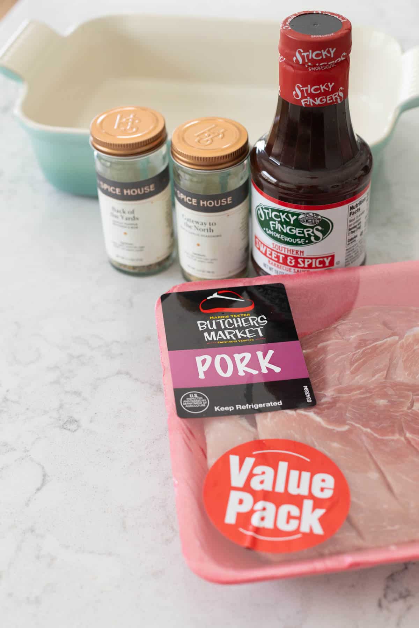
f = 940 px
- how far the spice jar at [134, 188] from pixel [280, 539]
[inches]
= 10.0
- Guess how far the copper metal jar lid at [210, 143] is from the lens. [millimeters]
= 600
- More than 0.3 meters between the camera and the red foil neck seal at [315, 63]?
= yes
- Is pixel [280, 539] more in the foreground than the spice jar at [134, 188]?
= yes
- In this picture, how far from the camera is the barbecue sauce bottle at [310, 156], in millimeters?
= 579
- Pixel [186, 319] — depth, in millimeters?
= 601
